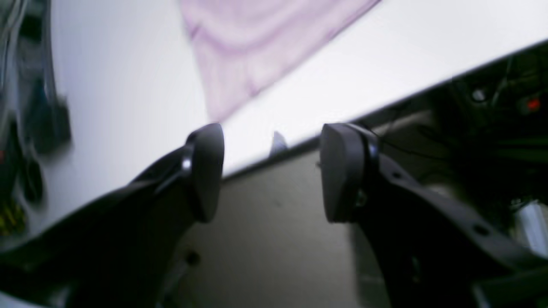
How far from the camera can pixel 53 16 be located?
0.46 metres

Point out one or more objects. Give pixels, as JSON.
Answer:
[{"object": "T-shirt", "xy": [239, 51]}]

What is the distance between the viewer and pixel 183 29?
1.105 ft

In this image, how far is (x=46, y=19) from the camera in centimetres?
46.0
